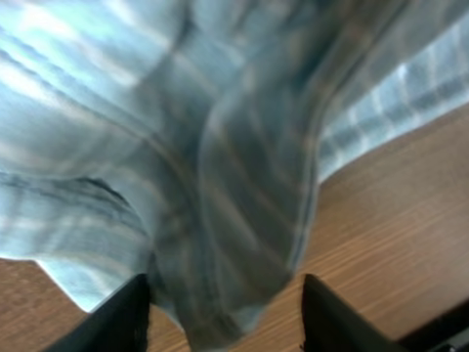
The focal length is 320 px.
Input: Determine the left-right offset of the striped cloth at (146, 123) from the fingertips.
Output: left: 0.8 in
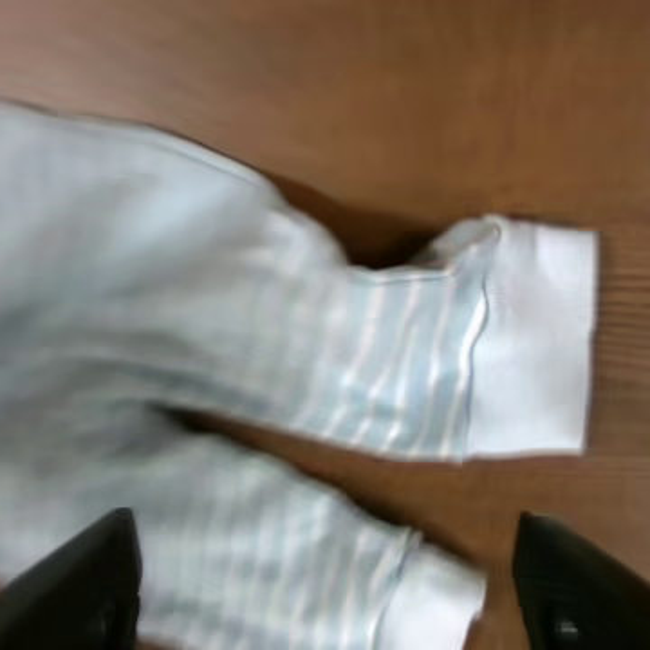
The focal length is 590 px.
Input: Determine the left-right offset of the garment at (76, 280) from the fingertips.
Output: left: 3.8 in
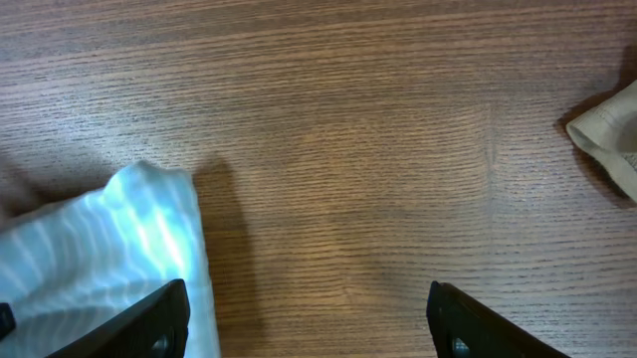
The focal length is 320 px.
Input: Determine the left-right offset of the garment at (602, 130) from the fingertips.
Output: right: 5.2 in
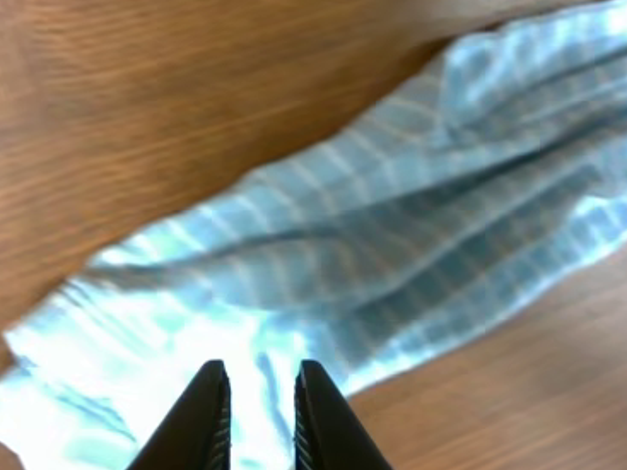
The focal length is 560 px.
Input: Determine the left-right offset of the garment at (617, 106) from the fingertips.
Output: right: 4.7 in
